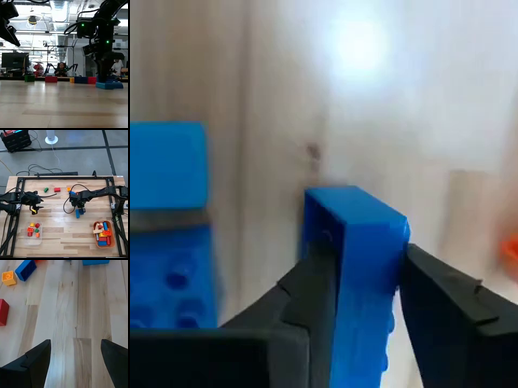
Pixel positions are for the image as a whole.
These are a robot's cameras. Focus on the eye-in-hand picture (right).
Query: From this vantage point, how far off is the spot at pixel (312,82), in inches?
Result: 4.4 in
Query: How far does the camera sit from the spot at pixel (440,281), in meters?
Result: 0.076 m
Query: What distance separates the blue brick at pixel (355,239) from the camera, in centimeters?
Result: 9.1 cm
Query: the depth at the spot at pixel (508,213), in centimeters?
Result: 13.6 cm
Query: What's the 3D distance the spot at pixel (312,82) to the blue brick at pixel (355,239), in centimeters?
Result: 5.3 cm
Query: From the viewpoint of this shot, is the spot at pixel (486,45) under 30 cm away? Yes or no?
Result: yes
